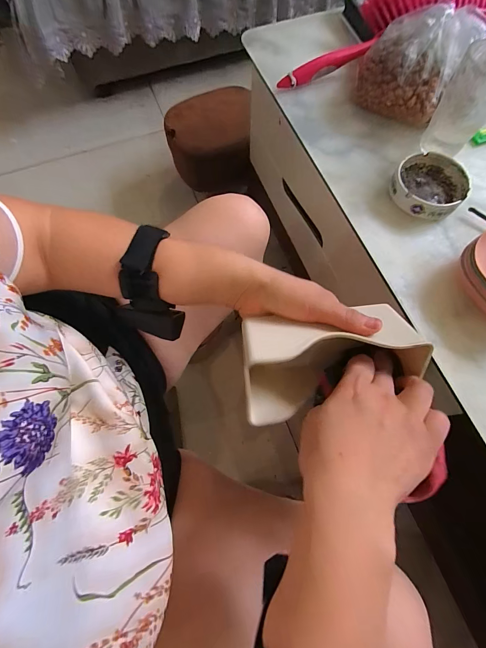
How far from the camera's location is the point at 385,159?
1.539 ft

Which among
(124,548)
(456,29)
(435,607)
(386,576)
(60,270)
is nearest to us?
(386,576)

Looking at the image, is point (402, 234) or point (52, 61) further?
point (52, 61)

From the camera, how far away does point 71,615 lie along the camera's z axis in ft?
0.581

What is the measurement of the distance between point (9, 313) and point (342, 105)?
1.938 feet

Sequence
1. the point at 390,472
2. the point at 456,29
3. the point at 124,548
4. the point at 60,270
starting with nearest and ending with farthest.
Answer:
the point at 390,472
the point at 124,548
the point at 60,270
the point at 456,29

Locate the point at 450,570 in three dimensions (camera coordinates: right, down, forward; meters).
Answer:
(0.370, 0.437, 0.572)

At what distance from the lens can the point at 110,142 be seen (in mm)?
1056

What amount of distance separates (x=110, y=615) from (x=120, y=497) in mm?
64

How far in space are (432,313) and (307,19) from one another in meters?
0.640

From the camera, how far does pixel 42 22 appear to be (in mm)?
807

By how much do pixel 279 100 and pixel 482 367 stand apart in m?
0.515

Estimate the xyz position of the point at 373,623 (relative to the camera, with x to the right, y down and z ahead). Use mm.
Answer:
(67, 151, 164)

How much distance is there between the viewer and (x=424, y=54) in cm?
42.0

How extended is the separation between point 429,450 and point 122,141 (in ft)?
4.062

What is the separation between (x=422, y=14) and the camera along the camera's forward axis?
0.422 meters

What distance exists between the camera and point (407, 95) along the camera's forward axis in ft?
1.464

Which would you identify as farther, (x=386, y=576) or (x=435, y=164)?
(x=435, y=164)

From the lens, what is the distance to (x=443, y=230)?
0.435 meters

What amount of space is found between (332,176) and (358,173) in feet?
0.137

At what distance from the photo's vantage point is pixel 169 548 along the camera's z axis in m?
0.242

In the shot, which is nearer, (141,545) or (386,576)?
(386,576)

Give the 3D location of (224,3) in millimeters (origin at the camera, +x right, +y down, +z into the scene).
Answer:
(-62, -1038, 935)
